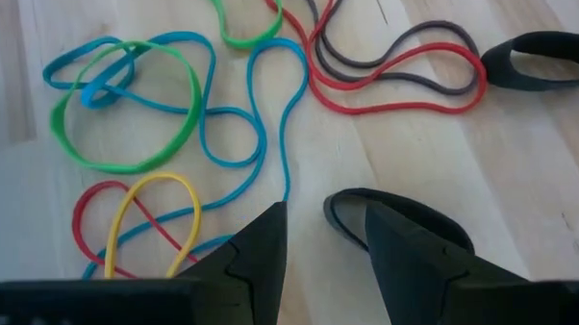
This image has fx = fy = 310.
Let me know the depth of the surface at (314,246). Reply in plain English.
123 mm from the camera.
How far is the surface at (313,150) from where the picture was taken? Reply in plain English.
Close to 133 mm.
Estimate the camera's range to the surface at (99,205). Reply in plain English.
Somewhere near 126 mm.
Estimate how far from the lens the surface at (103,254) is. Reply in plain English.
Close to 121 mm.
Find the real distance, not the image one, between the surface at (99,205) and the surface at (313,150). Reply in plain English.
They're about 89 mm apart.
